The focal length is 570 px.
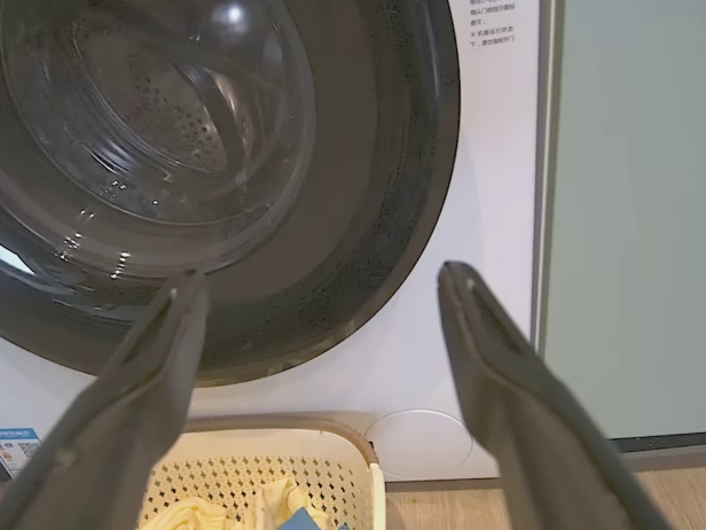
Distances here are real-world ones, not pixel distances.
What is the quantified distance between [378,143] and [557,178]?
14.3 cm

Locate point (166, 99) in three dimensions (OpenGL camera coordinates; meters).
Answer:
(-0.141, 0.124, -0.407)

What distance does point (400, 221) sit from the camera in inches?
15.28

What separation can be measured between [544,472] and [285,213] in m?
0.369

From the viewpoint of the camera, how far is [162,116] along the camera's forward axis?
0.416 meters

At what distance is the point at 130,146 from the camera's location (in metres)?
0.430

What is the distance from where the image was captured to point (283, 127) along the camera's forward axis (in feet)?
1.337

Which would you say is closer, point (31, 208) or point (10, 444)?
point (31, 208)

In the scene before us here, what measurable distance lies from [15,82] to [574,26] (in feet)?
1.318

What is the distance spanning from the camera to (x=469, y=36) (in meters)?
0.355

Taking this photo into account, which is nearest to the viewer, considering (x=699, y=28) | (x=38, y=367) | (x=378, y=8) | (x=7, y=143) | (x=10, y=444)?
(x=378, y=8)

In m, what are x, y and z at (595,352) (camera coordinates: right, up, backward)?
(0.212, -0.077, -0.511)

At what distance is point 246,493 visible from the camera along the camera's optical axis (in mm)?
610

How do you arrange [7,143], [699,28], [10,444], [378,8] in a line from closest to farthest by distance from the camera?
[378,8]
[699,28]
[7,143]
[10,444]

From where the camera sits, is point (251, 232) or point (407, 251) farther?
point (251, 232)

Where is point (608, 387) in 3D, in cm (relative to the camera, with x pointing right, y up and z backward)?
(23.3, -11.2, -53.6)

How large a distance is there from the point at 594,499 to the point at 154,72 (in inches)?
16.09

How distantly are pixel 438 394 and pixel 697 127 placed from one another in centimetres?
31.0

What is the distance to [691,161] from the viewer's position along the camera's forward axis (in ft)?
1.326

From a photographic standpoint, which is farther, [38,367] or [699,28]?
[38,367]

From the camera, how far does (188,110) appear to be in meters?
0.412

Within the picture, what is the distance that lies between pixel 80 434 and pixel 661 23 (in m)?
0.402

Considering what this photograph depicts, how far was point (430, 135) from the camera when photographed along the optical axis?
34.9 centimetres
